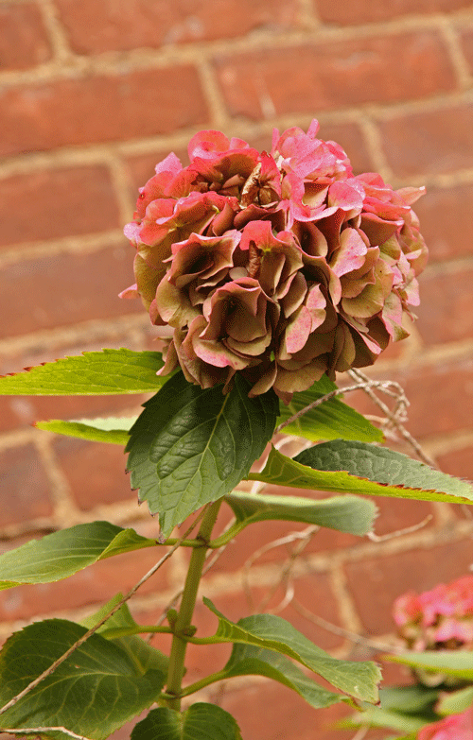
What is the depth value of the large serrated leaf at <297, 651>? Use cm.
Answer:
About 54.2 cm from the camera.
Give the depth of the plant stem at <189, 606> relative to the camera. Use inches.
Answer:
It's roughly 22.4 in from the lens.
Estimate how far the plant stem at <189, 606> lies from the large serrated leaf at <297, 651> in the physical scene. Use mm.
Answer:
Roughly 62 mm in a straight line.
